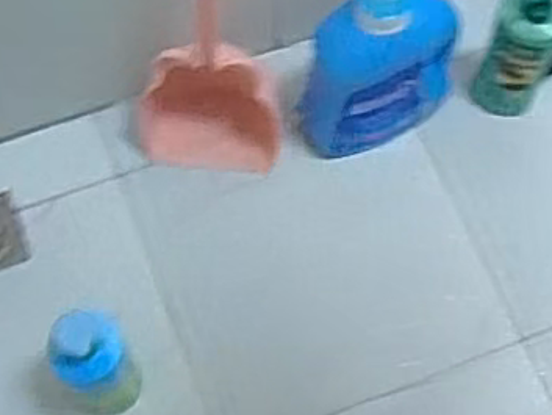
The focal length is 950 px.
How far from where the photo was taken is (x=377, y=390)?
47.75 inches

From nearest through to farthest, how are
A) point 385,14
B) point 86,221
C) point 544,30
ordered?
point 385,14, point 544,30, point 86,221

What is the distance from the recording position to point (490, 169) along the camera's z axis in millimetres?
1319

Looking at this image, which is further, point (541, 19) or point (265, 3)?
point (265, 3)

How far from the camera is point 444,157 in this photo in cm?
131.5

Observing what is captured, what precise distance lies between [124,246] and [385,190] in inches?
14.33

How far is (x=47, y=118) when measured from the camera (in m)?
1.313

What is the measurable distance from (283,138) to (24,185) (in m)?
0.362

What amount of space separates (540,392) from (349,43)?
0.511 metres

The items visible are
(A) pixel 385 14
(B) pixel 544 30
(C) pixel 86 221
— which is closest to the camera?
(A) pixel 385 14

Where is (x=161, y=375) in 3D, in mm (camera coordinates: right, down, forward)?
(-148, 218, 1224)

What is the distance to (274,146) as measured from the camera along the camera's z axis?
132.9 centimetres

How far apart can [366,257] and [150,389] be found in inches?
13.17

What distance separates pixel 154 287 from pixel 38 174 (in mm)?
225

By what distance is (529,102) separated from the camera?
1364mm

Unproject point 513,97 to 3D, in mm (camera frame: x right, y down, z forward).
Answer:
(340, -156, 1361)

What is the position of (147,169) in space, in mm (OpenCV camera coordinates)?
(-178, -51, 1324)

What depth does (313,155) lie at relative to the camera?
4.335 feet

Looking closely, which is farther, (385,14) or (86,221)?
(86,221)

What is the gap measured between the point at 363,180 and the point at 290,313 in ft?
0.691

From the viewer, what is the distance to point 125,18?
3.997ft

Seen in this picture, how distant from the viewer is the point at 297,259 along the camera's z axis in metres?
1.279

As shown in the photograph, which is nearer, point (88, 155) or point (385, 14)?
point (385, 14)
